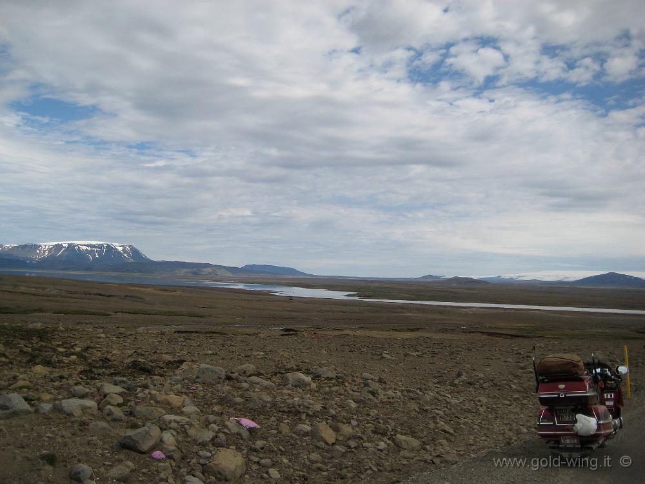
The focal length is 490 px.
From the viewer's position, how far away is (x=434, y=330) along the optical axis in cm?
3747

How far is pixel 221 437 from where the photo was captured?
855cm

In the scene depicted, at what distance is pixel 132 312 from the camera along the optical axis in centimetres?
4147

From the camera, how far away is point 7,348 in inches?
537

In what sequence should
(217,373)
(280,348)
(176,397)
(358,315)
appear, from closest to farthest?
1. (176,397)
2. (217,373)
3. (280,348)
4. (358,315)

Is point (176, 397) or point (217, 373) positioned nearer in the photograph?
point (176, 397)

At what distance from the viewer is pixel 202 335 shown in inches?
953

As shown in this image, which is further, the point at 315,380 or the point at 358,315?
the point at 358,315

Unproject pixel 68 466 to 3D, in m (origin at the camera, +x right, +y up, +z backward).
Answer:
(-3.53, -3.12, -6.79)

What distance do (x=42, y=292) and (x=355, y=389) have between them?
2082 inches

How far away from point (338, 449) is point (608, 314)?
69749 millimetres

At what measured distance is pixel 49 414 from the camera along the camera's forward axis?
27.0 ft

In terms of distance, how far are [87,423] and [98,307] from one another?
1515 inches

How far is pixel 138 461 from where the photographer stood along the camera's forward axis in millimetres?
7312

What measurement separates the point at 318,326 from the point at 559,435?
1132 inches

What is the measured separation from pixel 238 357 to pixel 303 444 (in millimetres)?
8339

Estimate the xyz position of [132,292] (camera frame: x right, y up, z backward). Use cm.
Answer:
(-2636, -694, -6769)

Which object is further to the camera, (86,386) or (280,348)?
(280,348)

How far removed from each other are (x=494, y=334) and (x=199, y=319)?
22.6 m

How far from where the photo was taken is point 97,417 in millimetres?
8406

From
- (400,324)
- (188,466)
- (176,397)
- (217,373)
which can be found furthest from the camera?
(400,324)

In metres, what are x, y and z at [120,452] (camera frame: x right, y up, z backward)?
(-3.08, -3.20, -7.44)

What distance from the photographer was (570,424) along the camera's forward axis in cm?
864
